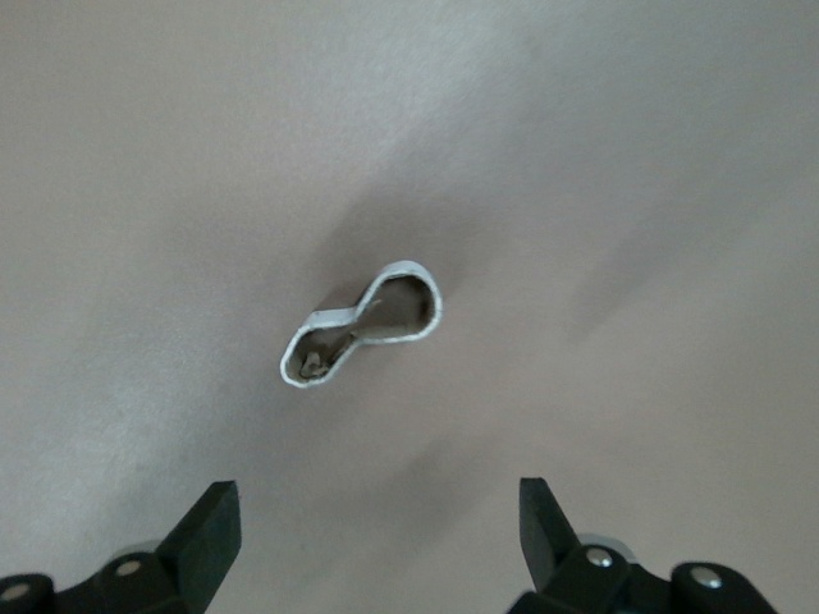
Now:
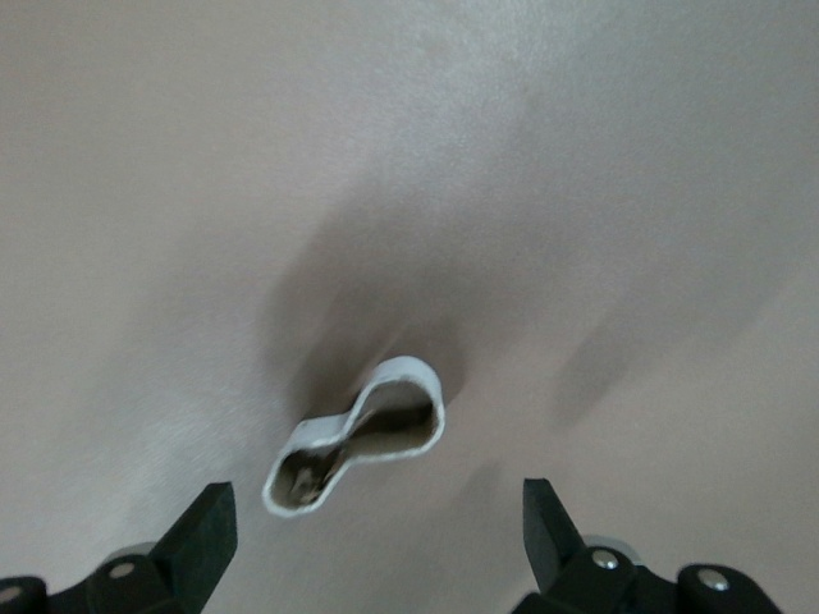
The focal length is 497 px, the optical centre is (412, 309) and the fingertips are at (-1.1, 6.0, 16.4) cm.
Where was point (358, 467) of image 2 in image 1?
[365, 346]
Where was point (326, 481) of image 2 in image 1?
[336, 358]
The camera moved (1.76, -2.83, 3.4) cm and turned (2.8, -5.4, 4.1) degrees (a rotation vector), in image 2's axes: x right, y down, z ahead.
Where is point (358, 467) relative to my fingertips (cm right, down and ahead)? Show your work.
In image 1: (365, 346)
Lens distortion: small
With the camera's turn undone = (365, 346) rotated by (-2.8, 5.4, -4.1) degrees = (415, 372)
Shift in y = 372 - 467 = -95 px
Pixels from centre = 372 - 309 = 63 px
Depth = (focal length × move down - pixels from centre × move ahead) / shift = (497 × (-2.83) - 63 × 3.4) / (-95) = (-1406.51 - 214.2) / (-95) = -1620.71 / (-95) = 17.1 cm
Right of the camera = (x - centre x) × depth / focal length = (358 - 412) × 17.1 / 497 = -1.9 cm
Down from the camera = (y - centre y) × depth / focal length = (467 - 309) × 17.1 / 497 = 5.4 cm
From the fingertips = (right, down, depth) - fingertips = (-1.9, 5.4, 17.1) - (-1.1, 6.0, 16.4) = (-0.8, -0.6, 0.7) cm
Would closing now pinch that exact spot? maybe
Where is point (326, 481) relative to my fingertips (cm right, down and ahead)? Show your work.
In image 1: (336, 358)
Lens distortion: small
With the camera's turn undone = (336, 358) rotated by (-2.8, 5.4, -4.1) degrees = (388, 386)
Shift in y = 386 - 481 = -95 px
Pixels from centre = 386 - 309 = 77 px
Depth = (focal length × move down - pixels from centre × move ahead) / shift = (497 × (-2.83) - 77 × 3.4) / (-95) = (-1406.51 - 261.8) / (-95) = -1668.31 / (-95) = 17.6 cm
Right of the camera = (x - centre x) × depth / focal length = (326 - 412) × 17.6 / 497 = -3.0 cm
Down from the camera = (y - centre y) × depth / focal length = (481 - 309) × 17.6 / 497 = 6.1 cm
From the fingertips = (right, down, depth) - fingertips = (-3.0, 6.1, 17.6) - (-1.1, 6.0, 16.4) = (-1.9, 0.1, 1.2) cm
Would closing now pinch that exact spot? maybe
